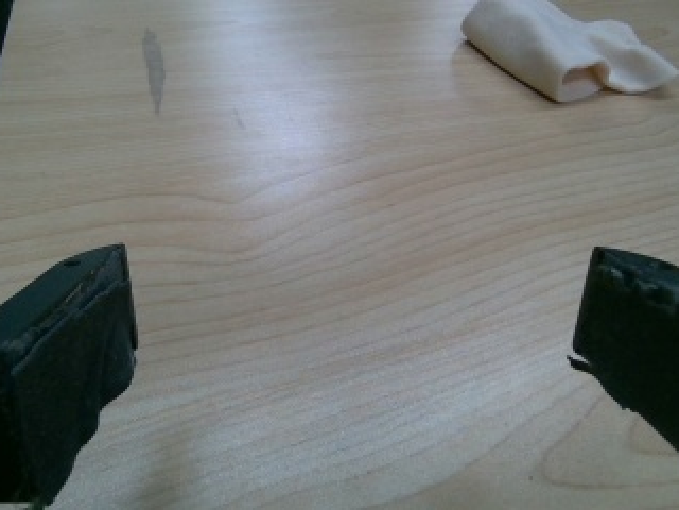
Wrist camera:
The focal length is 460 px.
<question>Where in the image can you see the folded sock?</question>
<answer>(x=563, y=49)</answer>
